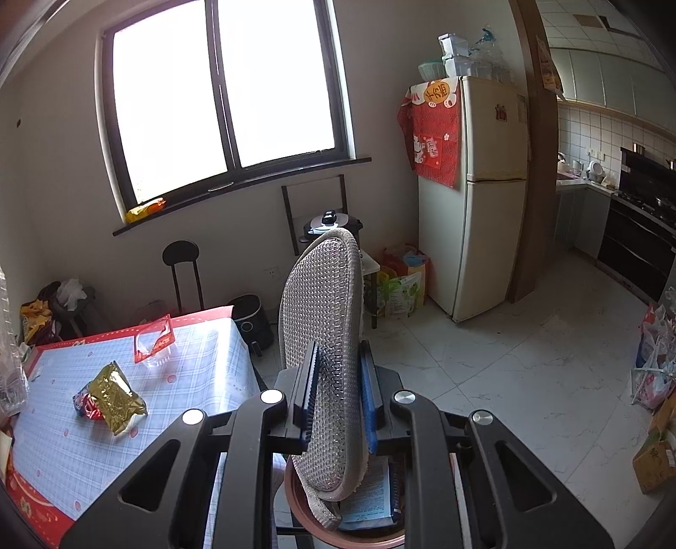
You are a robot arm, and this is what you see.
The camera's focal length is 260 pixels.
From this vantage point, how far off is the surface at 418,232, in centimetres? 177.5 centimetres
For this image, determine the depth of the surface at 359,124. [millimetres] 1324 millimetres
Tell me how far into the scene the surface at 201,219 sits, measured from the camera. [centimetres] 127.7 centimetres
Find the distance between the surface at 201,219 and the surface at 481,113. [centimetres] 151.2 centimetres
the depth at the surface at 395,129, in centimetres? 136.8 centimetres
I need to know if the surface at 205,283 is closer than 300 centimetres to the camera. yes
